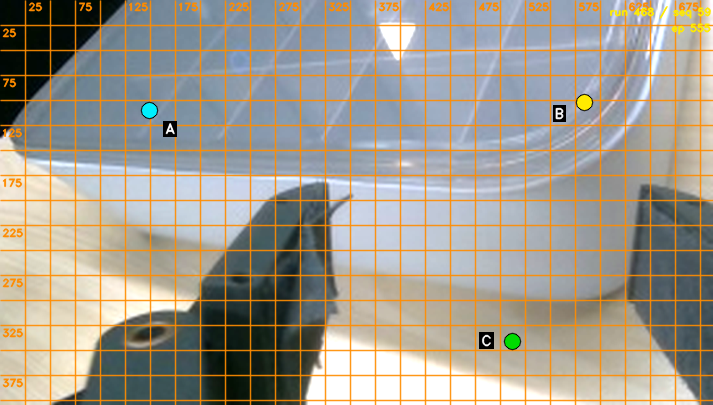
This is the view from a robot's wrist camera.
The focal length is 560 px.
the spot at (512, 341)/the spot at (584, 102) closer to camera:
the spot at (584, 102)
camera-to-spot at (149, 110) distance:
30 centimetres
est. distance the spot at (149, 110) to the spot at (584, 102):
23 centimetres
